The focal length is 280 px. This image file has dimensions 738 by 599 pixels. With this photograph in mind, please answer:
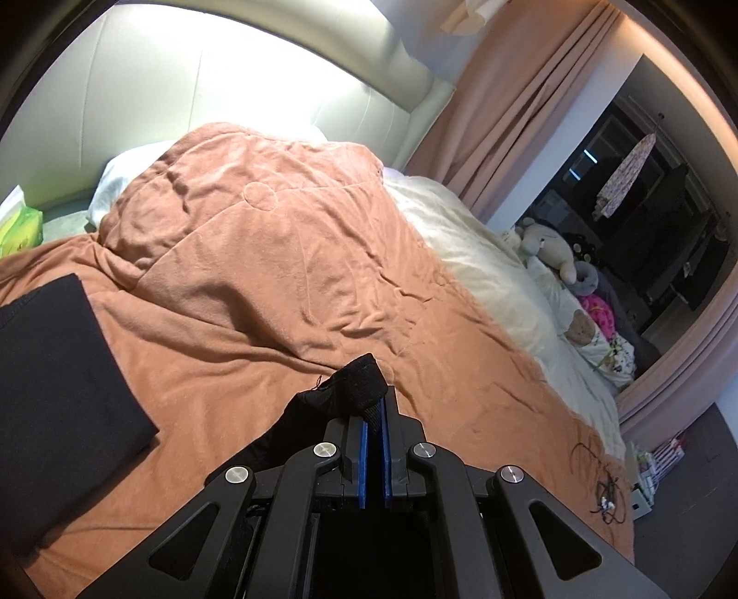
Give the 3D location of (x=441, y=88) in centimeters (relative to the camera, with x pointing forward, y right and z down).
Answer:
(94.2, 32.8, -104.7)

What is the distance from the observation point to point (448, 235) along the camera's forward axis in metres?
0.81

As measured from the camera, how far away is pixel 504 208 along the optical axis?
1.13m

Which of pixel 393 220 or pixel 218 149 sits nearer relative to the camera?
pixel 218 149

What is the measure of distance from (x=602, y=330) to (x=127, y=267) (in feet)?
5.91

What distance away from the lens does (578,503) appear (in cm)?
40.4

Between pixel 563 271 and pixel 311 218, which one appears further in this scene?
pixel 563 271

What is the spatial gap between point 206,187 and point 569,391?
1.08 m

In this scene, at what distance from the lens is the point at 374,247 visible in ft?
1.78

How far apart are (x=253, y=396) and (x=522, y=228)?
4.835 feet

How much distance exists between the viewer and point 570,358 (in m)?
0.98

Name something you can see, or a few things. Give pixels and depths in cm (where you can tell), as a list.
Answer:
- black pants (355, 382): 10.3 cm
- orange blanket (276, 286): 33.6 cm
- folded black garment (55, 396)

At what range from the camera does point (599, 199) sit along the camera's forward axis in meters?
1.10

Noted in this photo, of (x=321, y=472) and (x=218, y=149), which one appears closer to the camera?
(x=321, y=472)

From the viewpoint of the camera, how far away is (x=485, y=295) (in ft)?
2.39

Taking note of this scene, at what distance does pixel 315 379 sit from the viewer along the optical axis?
14.13 inches

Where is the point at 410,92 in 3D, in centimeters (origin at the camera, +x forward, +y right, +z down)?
(87.9, 16.9, -92.8)

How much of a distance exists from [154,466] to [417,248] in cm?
66.8
